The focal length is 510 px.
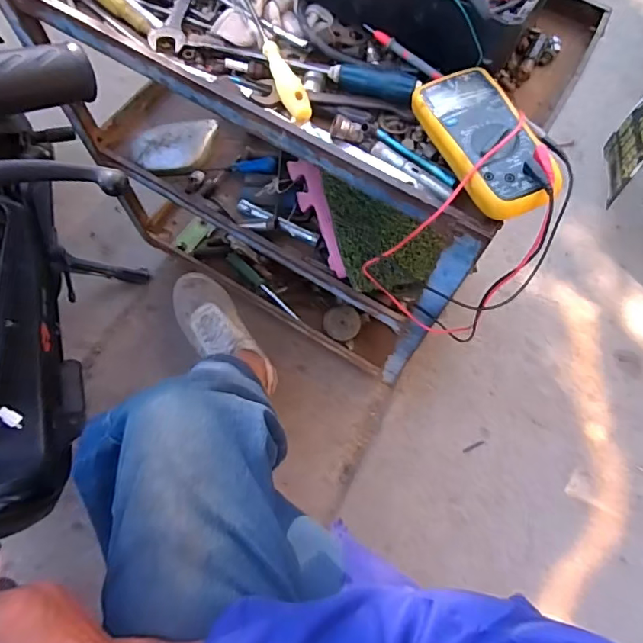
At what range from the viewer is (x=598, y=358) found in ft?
3.671

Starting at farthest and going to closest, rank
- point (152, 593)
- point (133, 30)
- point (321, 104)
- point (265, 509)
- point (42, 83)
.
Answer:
point (133, 30), point (321, 104), point (265, 509), point (152, 593), point (42, 83)

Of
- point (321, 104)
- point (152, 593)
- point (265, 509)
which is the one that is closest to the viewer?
point (152, 593)

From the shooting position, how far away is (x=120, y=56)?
54.9 centimetres

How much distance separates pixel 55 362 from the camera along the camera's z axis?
0.891 meters

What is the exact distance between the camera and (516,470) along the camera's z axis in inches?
41.05

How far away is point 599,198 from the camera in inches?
48.41

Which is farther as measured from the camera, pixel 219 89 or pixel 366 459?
pixel 366 459

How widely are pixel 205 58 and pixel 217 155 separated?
1.034 ft

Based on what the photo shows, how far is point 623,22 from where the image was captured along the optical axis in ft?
4.679

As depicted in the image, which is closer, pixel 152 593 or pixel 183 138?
pixel 152 593

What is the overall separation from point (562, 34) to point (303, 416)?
2.698 ft

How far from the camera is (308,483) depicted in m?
1.052

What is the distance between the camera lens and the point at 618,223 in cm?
121.9

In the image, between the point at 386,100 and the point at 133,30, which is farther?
the point at 133,30

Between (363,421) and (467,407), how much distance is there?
229 millimetres

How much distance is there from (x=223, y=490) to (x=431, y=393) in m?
0.738

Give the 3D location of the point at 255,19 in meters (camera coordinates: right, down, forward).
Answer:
(-0.074, -0.341, 0.546)

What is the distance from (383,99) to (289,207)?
0.326 m

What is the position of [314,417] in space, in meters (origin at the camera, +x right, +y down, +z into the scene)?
(-0.010, 0.197, 1.089)

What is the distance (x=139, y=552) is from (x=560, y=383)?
92.8cm

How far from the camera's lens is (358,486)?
104.1 cm

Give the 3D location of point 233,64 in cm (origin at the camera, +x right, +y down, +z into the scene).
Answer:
(-9.8, -29.0, 55.2)
